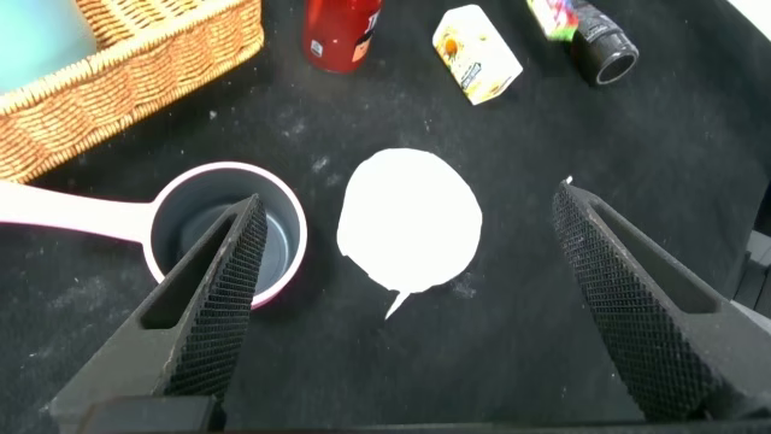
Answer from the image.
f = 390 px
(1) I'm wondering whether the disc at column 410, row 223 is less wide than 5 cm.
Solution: No
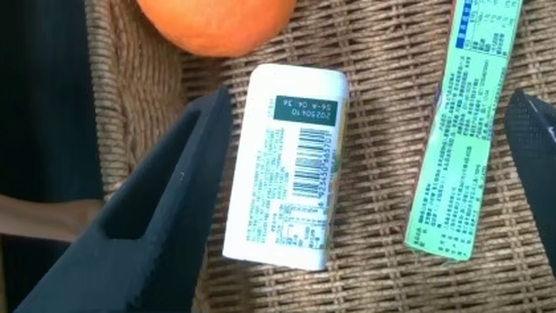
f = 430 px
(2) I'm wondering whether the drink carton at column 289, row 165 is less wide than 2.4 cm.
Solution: No
